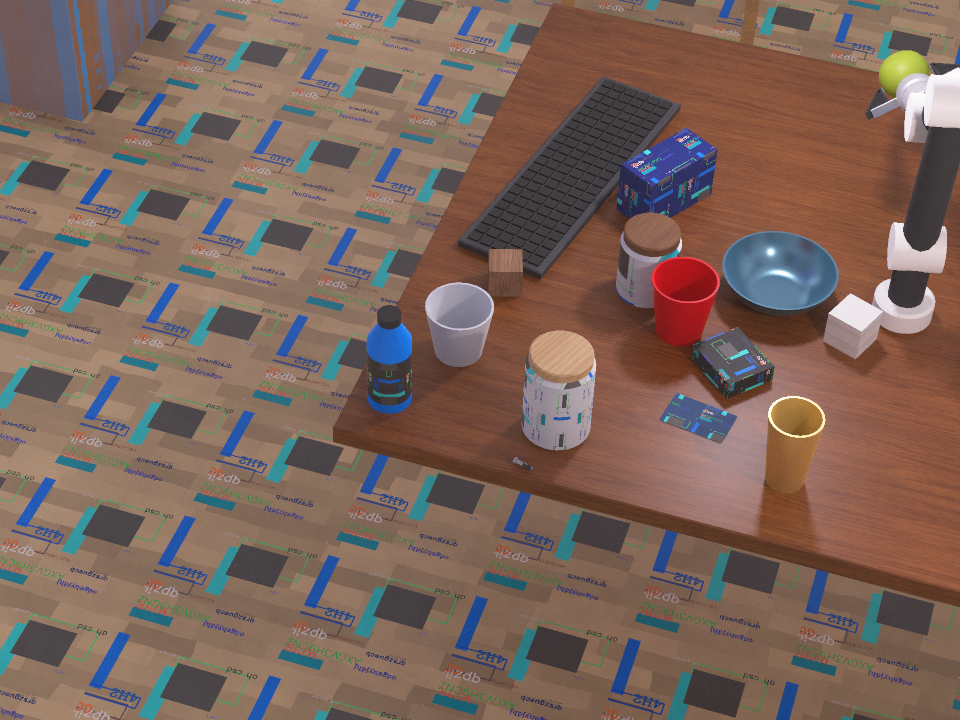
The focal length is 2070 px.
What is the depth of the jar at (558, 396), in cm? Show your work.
Real span ≈ 15.2 cm
Edges: (555, 449), (562, 331)
Span in the image = sqrt((562 - 555)^2 + (449 - 331)^2) = 118 px
Depth = focal length * real span / span in the image = 2070 * 15.2 / 118 = 266.6 cm
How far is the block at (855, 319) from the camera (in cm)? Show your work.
Real span ≈ 7.1 cm
Edges: (839, 349), (865, 302)
Span in the image = sqrt((865 - 839)^2 + (349 - 302)^2) = 54 px
Depth = focal length * real span / span in the image = 2070 * 7.1 / 54 = 272.2 cm
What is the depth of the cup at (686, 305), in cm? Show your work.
Real span ≈ 11.6 cm
Edges: (686, 257), (686, 345)
Span in the image = 345 - 257 = 88 px
Depth = focal length * real span / span in the image = 2070 * 11.6 / 88 = 272.9 cm
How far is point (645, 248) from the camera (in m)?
2.701
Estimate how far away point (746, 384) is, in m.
2.663
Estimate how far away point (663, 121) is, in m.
3.038
